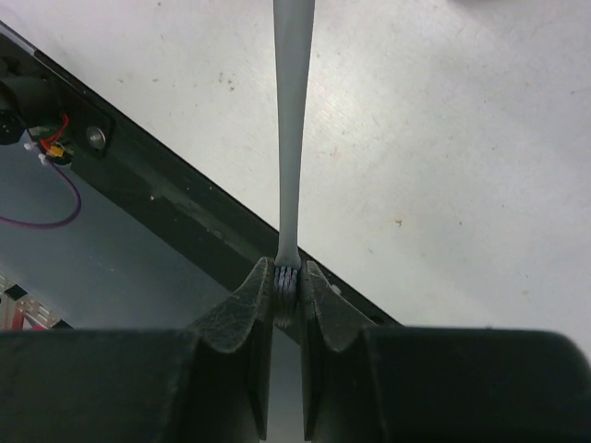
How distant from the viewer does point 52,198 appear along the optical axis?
0.58m

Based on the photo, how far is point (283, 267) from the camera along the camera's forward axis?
134mm

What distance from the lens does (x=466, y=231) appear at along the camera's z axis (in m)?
0.37

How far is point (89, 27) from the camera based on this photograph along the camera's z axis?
420mm

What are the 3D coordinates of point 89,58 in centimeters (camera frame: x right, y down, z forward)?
(-25.0, -19.8, 44.0)

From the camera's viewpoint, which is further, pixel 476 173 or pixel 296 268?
pixel 476 173

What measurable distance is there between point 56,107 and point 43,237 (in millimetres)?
280

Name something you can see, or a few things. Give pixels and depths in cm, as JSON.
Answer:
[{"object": "black base rail", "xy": [138, 175], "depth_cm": 49.1}, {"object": "handle", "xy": [291, 120], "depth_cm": 10.7}]

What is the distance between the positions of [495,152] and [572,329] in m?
0.21

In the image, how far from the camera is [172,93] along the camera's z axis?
1.382 feet

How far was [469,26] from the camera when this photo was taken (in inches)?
11.66

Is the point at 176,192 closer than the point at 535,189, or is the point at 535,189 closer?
the point at 535,189

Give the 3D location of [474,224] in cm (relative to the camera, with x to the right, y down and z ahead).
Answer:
(18.3, 0.5, 36.6)

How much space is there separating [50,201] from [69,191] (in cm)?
5.8

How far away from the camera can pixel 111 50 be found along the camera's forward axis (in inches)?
16.68

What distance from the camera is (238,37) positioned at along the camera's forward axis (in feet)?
1.20

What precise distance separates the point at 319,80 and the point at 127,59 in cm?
23.4

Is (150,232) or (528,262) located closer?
(528,262)
